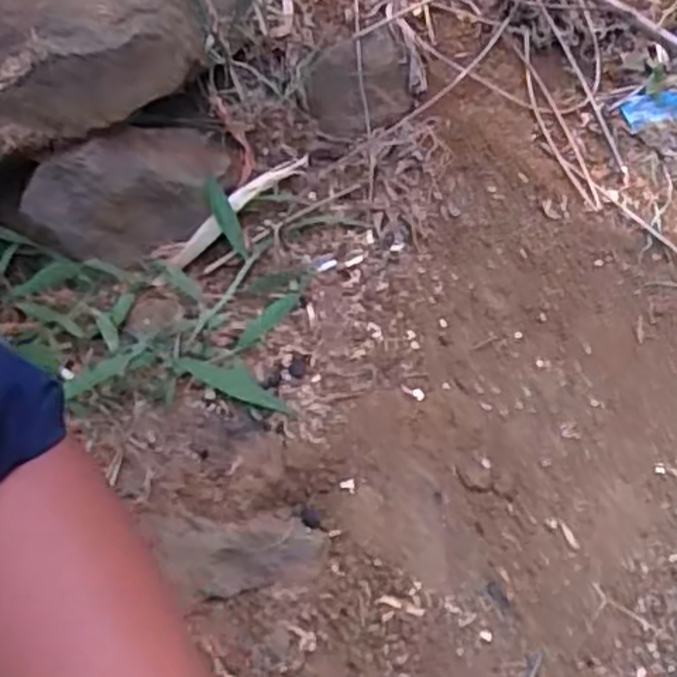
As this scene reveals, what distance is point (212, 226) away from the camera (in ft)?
2.540

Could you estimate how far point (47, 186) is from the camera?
727 mm

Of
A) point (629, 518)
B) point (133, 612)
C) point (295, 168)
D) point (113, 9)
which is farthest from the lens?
point (295, 168)

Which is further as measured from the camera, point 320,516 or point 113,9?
point 113,9

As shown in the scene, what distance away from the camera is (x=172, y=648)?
325 millimetres

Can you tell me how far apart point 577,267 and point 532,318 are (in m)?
0.069

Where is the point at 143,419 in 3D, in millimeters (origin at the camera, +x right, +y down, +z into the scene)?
(-150, 62, 686)

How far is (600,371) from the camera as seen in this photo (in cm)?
67.8

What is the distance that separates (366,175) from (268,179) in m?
0.090

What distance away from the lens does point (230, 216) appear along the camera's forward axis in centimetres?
77.5

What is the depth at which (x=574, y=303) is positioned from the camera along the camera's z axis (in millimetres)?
702

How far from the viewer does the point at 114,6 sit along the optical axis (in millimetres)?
704

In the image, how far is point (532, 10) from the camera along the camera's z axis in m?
0.813

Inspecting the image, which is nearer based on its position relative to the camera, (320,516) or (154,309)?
(320,516)

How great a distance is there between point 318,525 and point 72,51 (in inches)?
16.72

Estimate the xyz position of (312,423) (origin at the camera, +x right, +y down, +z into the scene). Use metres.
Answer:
(-0.017, 0.064, 0.650)

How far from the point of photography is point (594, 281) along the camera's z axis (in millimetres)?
710

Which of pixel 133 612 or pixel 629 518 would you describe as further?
pixel 629 518

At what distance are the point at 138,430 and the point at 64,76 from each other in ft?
0.957

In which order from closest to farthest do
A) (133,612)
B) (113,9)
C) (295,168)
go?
(133,612)
(113,9)
(295,168)

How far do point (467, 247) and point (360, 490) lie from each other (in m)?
0.238

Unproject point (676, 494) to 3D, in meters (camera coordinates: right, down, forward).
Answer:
(0.267, 0.122, 0.628)

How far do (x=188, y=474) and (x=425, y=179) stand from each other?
0.340 meters
